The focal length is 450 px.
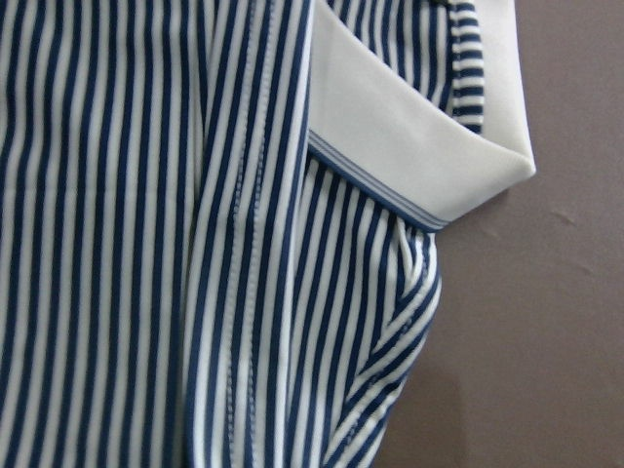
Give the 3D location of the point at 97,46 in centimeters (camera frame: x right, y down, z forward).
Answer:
(-7.4, -6.4, 15.5)

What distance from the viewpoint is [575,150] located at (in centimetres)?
17.8

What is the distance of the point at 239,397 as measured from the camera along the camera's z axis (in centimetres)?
13.8

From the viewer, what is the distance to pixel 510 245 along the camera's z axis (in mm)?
170

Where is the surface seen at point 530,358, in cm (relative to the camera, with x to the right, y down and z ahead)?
(8.0, 4.6, 16.5)

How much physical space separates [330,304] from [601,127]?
0.132 metres

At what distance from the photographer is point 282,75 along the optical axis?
0.497 feet

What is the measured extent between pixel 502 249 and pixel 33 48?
7.06 inches

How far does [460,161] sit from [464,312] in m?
0.055

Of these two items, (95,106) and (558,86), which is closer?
(95,106)

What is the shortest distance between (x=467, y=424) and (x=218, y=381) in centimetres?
8.9

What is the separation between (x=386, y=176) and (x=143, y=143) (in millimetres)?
82

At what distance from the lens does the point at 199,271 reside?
14.4cm

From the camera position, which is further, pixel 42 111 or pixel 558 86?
pixel 558 86

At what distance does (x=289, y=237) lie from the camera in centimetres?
14.6

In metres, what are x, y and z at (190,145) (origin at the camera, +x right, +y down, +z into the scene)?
(-0.042, -0.029, 0.153)

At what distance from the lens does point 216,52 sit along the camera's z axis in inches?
6.02

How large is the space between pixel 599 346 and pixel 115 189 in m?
0.183

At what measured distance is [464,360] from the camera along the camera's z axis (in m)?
0.162

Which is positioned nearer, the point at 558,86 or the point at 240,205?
the point at 240,205

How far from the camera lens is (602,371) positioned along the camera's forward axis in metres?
0.168
